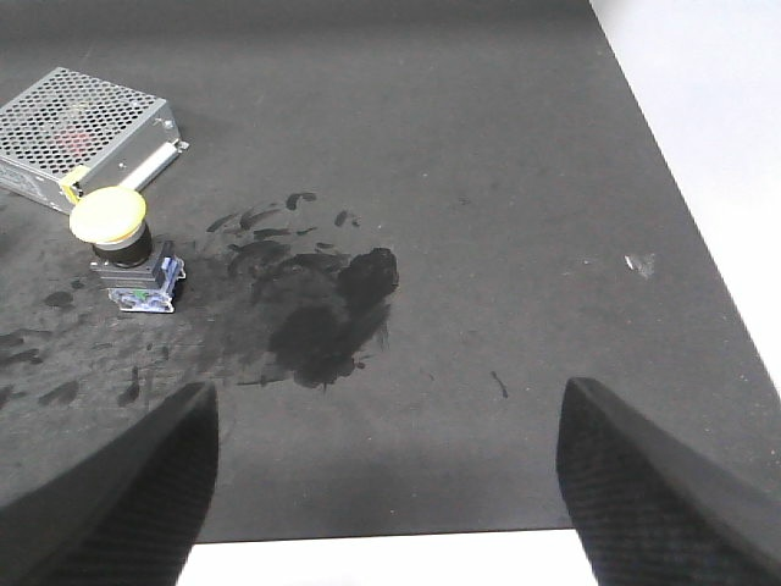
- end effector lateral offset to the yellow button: left by 14.6 centimeters
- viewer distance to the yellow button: 32.2 centimeters
